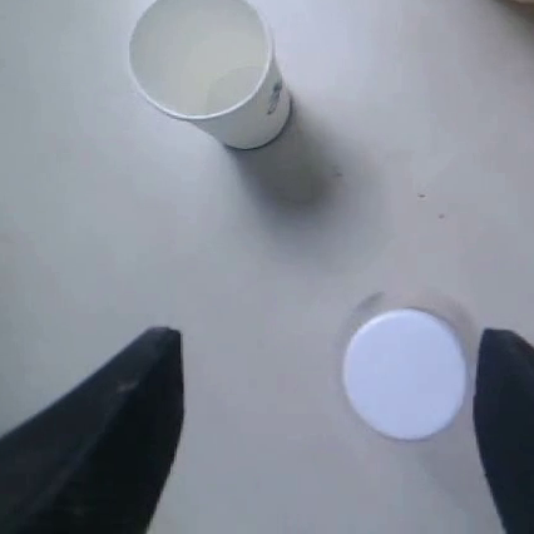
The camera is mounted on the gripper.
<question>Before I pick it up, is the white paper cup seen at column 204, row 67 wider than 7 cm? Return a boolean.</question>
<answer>True</answer>
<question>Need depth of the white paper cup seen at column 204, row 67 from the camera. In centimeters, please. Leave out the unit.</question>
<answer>36.8</answer>
